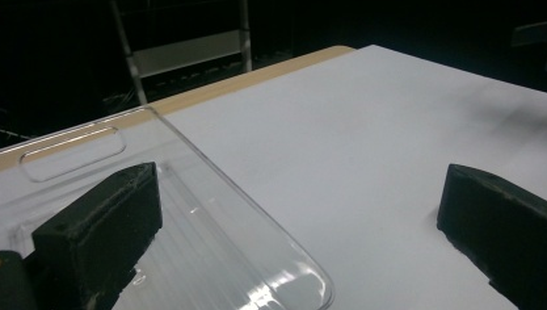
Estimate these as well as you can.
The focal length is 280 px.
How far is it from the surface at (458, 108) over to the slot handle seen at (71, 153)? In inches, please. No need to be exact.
Approximately 22 inches
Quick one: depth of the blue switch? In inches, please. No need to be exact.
Not visible
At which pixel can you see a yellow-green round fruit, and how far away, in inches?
Not in the image
